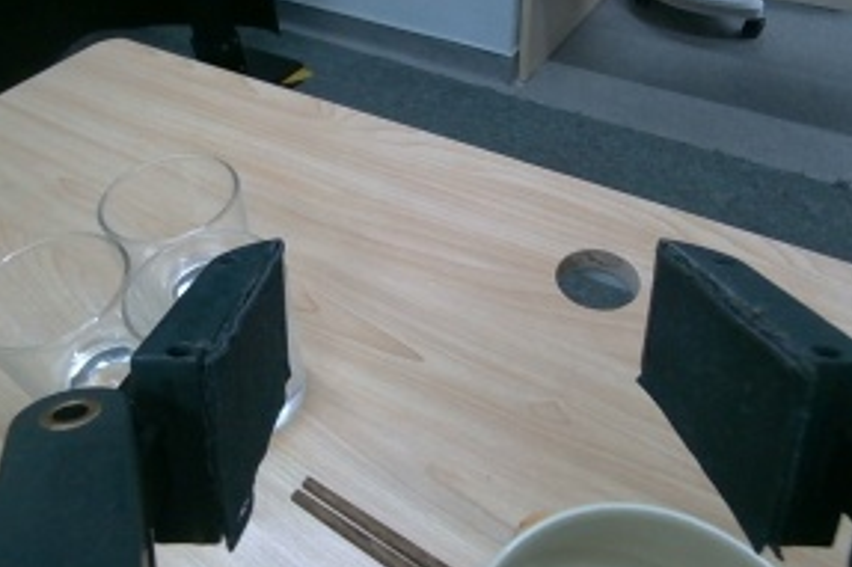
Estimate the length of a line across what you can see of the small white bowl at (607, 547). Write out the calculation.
Actual size ≈ 8.2 cm
Opposite edges: (500, 552), (752, 552)
Size in the image = 752 - 500 = 252 px
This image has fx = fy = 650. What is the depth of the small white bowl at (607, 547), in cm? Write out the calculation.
Depth = focal length × actual size / size in the image = 650 × 8.2 / 252 = 21.2 cm
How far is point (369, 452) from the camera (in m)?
0.32
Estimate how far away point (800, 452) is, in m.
0.07
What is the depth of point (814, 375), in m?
0.07
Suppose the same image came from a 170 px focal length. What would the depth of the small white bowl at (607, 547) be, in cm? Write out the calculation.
Depth = focal length × actual size / size in the image = 170 × 8.2 / 252 = 5.5 cm
